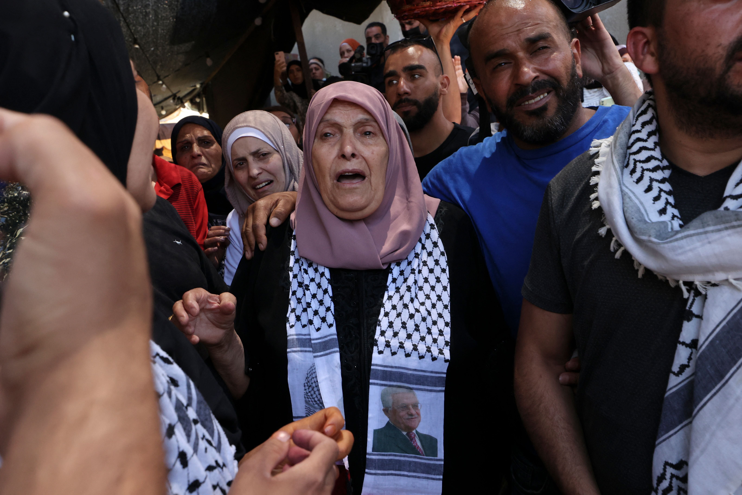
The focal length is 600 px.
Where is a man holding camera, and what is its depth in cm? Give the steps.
Pixel: (376, 53)
Endpoints: (375, 22), (376, 88)
Span in the image = √((376 − 375)² + (88 − 22)²) = 66 px
Actual span ≈ 43.3 cm
Distance = focal length × actual span / span in the image = 600 × 43.3 / 66 = 393.6 cm
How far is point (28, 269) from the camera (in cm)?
79.5
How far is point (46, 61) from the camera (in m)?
0.975
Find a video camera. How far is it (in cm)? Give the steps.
Pixel: (361, 63)
Endpoints: (345, 78), (382, 44)
Span in the image = √((382 − 345)² + (78 − 44)²) = 50 px
Actual span ≈ 33.0 cm
Distance = focal length × actual span / span in the image = 600 × 33.0 / 50 = 396.0 cm
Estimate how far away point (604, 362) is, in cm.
133.1
